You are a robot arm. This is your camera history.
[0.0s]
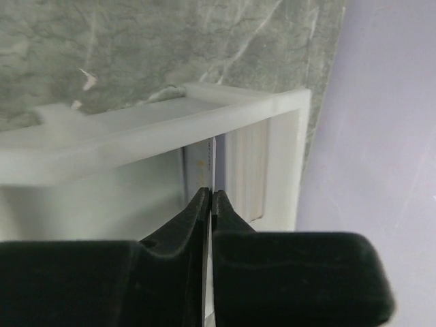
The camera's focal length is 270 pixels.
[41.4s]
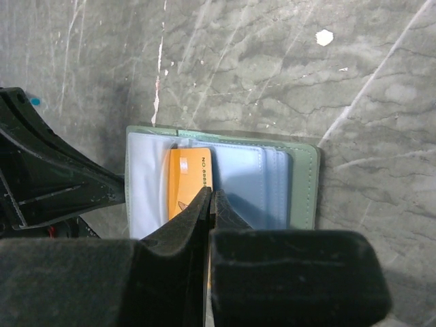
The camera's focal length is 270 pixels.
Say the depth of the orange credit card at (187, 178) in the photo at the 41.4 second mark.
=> 6.8 inches
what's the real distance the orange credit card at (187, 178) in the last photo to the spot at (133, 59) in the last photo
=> 4.4 inches
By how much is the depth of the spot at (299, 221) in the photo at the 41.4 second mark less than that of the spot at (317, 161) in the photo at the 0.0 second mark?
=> 10.8 inches
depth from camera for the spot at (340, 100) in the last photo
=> 4.6 inches
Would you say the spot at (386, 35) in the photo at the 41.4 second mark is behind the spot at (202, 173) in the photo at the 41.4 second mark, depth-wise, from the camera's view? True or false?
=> false
